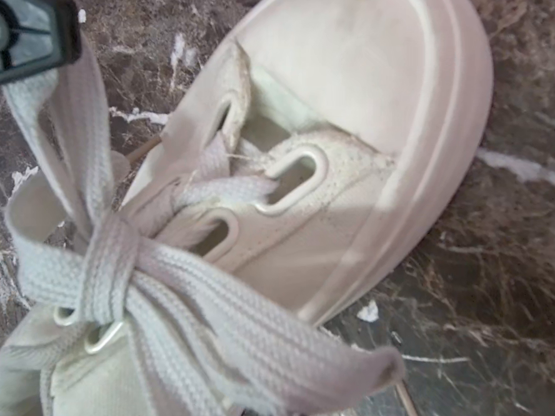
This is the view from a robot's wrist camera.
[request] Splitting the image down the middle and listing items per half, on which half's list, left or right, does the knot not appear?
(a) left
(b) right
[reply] b
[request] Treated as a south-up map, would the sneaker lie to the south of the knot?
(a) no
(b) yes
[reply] b
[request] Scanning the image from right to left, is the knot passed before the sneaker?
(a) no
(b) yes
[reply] a
